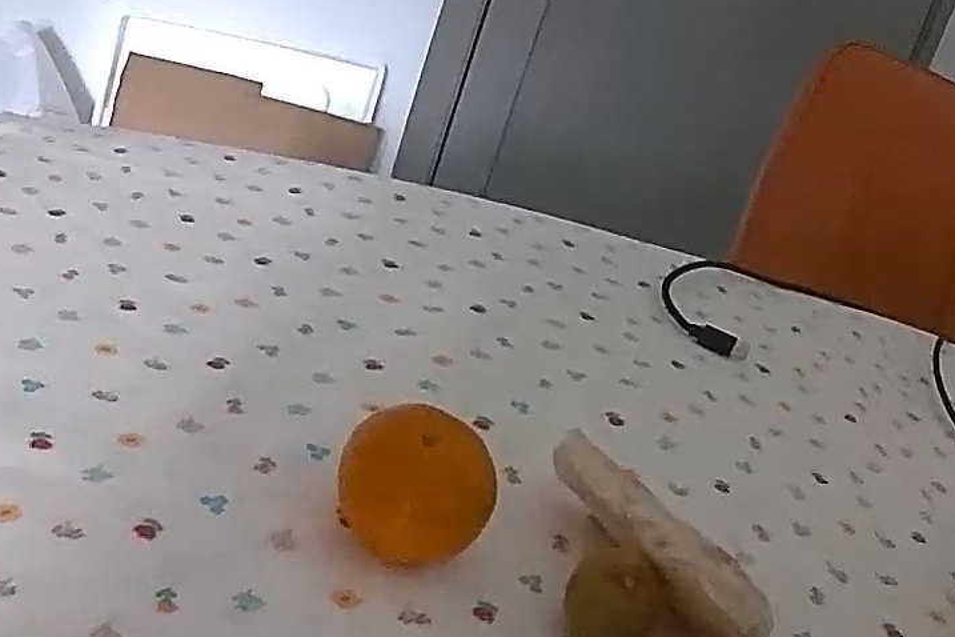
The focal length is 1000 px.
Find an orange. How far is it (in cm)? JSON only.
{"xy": [416, 468], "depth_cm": 25.2}
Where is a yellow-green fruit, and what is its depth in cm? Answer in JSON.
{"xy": [616, 589], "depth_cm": 25.1}
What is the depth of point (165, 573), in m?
0.235
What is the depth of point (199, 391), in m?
0.302
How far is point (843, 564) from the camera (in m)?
0.333
